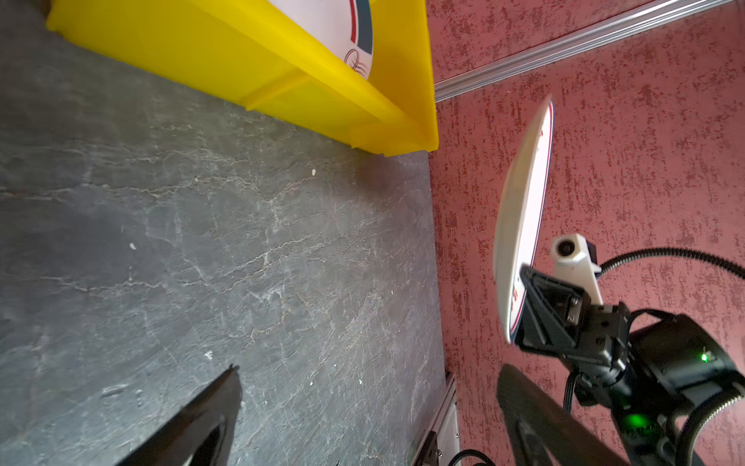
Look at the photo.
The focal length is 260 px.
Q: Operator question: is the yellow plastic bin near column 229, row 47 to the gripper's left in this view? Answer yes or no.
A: Yes
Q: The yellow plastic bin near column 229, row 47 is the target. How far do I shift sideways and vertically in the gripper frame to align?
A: Move 74 millimetres left and 107 millimetres up.
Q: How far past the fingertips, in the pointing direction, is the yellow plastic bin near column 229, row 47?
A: The yellow plastic bin near column 229, row 47 is 100 millimetres ahead.
